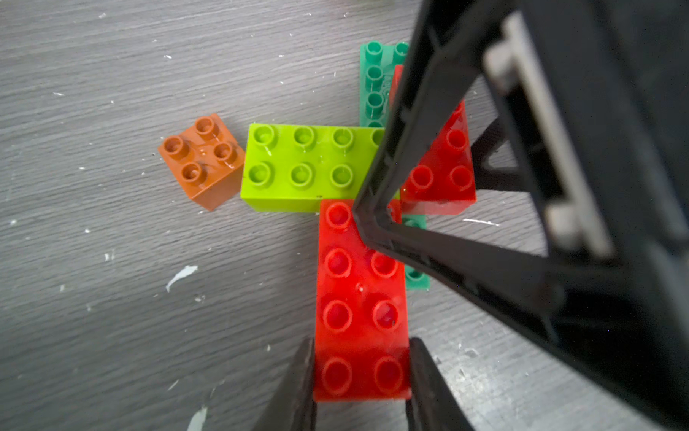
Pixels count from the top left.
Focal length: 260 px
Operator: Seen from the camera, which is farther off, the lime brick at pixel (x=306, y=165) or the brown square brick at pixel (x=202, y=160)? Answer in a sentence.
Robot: Out of the lime brick at pixel (x=306, y=165) and the brown square brick at pixel (x=202, y=160), the one further from the camera is the brown square brick.
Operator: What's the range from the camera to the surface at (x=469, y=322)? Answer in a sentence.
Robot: The surface at (x=469, y=322) sits 12.6 cm from the camera.
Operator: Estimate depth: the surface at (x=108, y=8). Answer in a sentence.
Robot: From the lens, the surface at (x=108, y=8) is about 16.7 cm away.
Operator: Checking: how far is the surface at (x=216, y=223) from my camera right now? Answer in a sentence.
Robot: From the viewpoint of this photo, the surface at (x=216, y=223) is 13.5 cm away.
